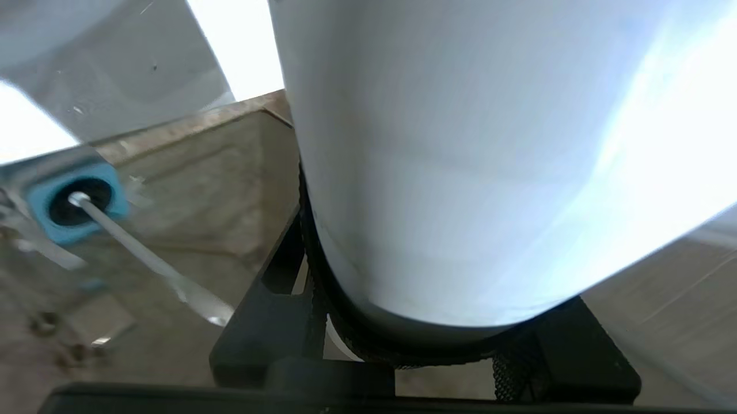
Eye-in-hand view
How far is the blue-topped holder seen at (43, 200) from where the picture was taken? 40.3 cm
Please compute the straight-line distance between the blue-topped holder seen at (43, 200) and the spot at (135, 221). 14.3 cm
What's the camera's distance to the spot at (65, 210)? 42.4 cm
